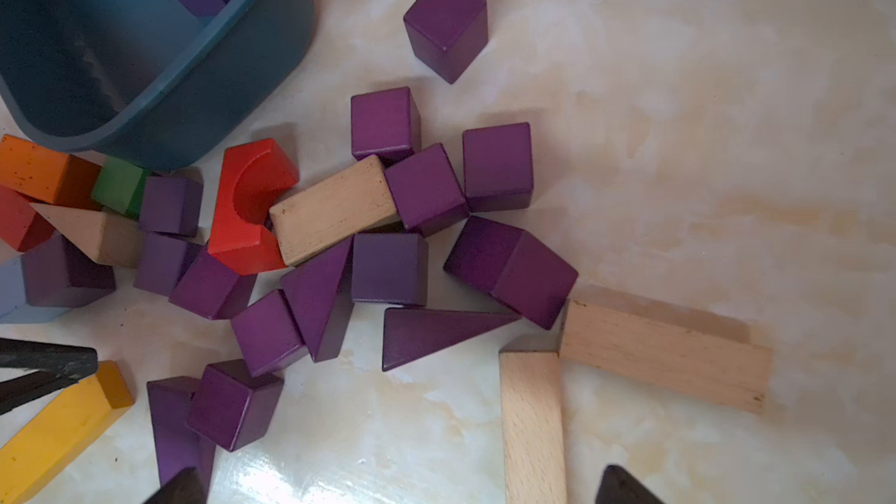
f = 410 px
If a pan meant to centre the shallow teal plastic storage bin near (265, 48) went the wrong way, which edge of the view would the shallow teal plastic storage bin near (265, 48) drift toward, right or left?
Left.
A person stands in front of the camera, facing it. Which of their hands, left or right, is nearer to the shallow teal plastic storage bin near (265, 48)?
Right.
